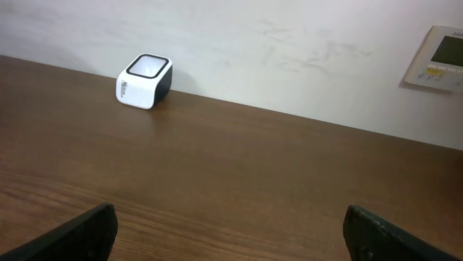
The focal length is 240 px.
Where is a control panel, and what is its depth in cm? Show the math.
Pixel: (438, 59)
Opposite edges: (433, 88), (443, 26)
Apparent size = √((443 − 433)² + (88 − 26)²) = 63 px
Actual size ≈ 12.8 cm
Distance = focal length × actual size ÷ apparent size = 240 × 12.8 ÷ 63 = 48.8 cm
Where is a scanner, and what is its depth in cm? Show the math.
Pixel: (145, 80)
Opposite edges: (119, 75), (170, 86)
Apparent size = √((170 − 119)² + (86 − 75)²) = 52 px
Actual size ≈ 11.3 cm
Distance = focal length × actual size ÷ apparent size = 240 × 11.3 ÷ 52 = 52.2 cm
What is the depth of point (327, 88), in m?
0.576
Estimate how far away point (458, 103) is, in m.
0.541
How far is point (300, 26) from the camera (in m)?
0.520
